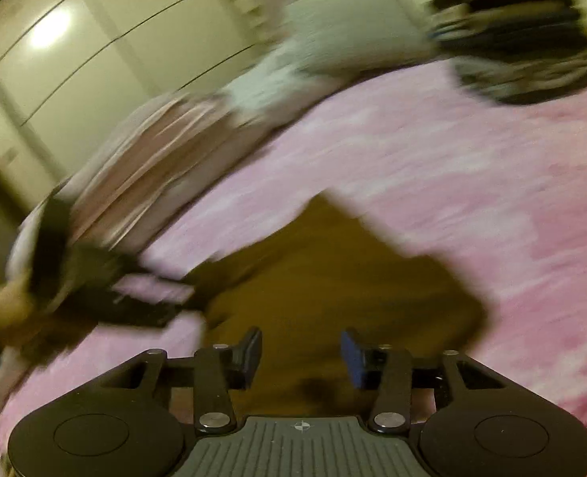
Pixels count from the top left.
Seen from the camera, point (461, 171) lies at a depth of 29.4 cm.
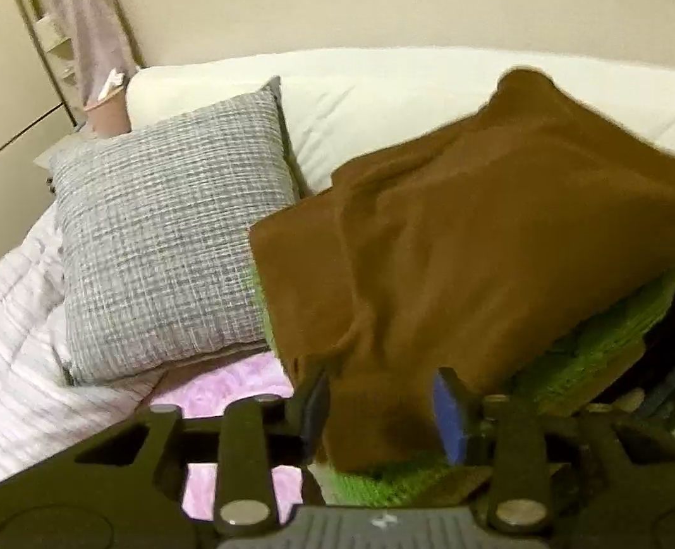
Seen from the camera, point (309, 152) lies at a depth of 74.3 cm.
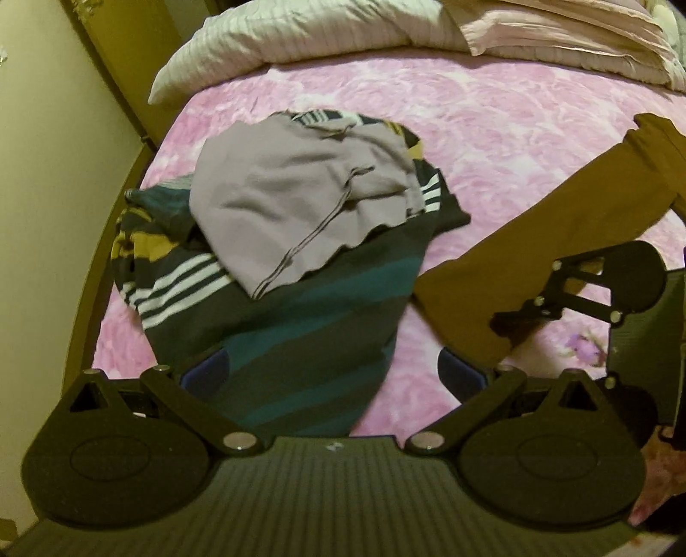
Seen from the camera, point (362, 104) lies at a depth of 46.4 cm.
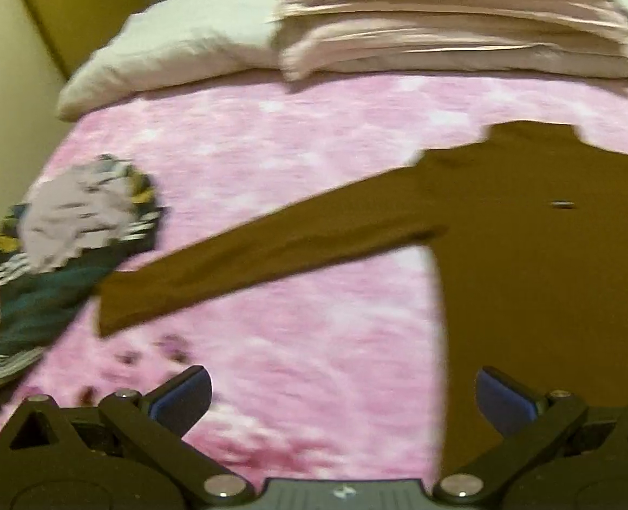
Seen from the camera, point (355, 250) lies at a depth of 51.1 cm.
